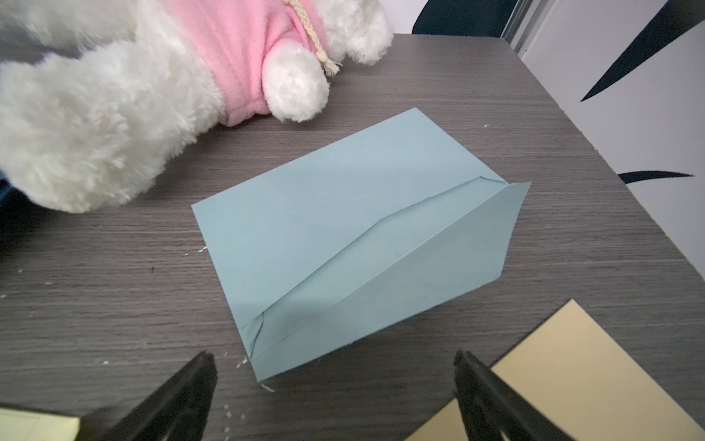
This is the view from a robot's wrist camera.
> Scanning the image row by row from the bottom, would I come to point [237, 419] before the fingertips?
Yes.
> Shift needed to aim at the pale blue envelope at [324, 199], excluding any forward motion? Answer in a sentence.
Translate 0.5 inches to the left and 0.9 inches up.
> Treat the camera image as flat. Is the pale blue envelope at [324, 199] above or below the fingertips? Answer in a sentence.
The pale blue envelope at [324, 199] appears above the fingertips in the camera image.
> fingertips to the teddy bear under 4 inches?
no
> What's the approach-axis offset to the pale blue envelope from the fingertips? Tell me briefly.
Approximately 4.2 inches.
